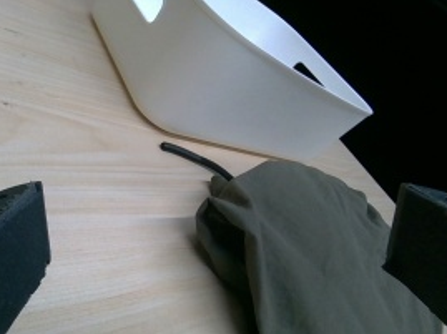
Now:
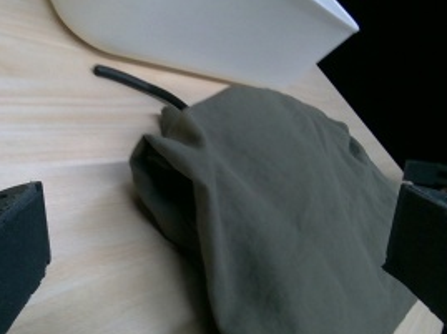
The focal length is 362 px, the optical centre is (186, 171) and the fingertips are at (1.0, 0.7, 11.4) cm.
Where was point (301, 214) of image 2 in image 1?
[325, 263]
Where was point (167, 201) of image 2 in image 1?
[221, 248]
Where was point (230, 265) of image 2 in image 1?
[271, 296]
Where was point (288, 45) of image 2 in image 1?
[311, 126]
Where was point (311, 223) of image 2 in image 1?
[333, 270]
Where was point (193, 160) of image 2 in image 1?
[244, 216]
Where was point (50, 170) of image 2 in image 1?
[138, 220]
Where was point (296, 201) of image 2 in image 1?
[321, 253]
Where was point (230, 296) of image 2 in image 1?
[271, 320]
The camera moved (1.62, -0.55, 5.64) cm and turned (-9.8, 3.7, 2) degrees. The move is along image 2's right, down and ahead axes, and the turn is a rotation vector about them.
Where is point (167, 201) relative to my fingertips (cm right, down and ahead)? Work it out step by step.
Same point in image 1: (221, 248)
Lens distortion: small
Corrected for the turn = (221, 248) rotated by (9.8, -3.7, -2) degrees = (199, 184)
Parallax in x = 199 - 167 = 32 px
Pixels from centre = 199 - 186 = 13 px
Depth = (focal length * move right - pixels from centre * move ahead) / parallax = (362 * 1.62 - 13 * 5.64) / 32 = (586.44 - 73.32) / 32 = 513.12 / 32 = 16.0 cm
Right of the camera = (x - centre x) * depth / focal length = (167 - 186) * 16.0 / 362 = -0.8 cm
Down from the camera = (y - centre y) * depth / focal length = (201 - 171) * 16.0 / 362 = 1.3 cm
Offset = (right, down, depth) - fingertips = (-0.8, 1.3, 16.0) - (1.0, 0.7, 11.4) = (-1.8, 0.6, 4.6) cm
Would the fingertips close on that exact spot? no
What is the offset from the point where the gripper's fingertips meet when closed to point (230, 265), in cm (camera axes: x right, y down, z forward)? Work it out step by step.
Same point in image 1: (271, 296)
Lens distortion: small
Corrected for the turn = (271, 296) rotated by (9.8, -3.7, -2) degrees = (247, 226)
Parallax in y = 226 - 265 = -39 px
Pixels from centre = 226 - 171 = 55 px
Depth = (focal length * move down - pixels from centre * move ahead) / parallax = (362 * (-0.55) - 55 * 5.64) / (-39) = (-199.1 - 310.2) / (-39) = -509.3 / (-39) = 13.1 cm
Right of the camera = (x - centre x) * depth / focal length = (230 - 186) * 13.1 / 362 = 1.6 cm
Down from the camera = (y - centre y) * depth / focal length = (265 - 171) * 13.1 / 362 = 3.4 cm
Offset = (right, down, depth) - fingertips = (1.6, 3.4, 13.1) - (1.0, 0.7, 11.4) = (0.6, 2.7, 1.7) cm
Would the fingertips close on that exact spot? no
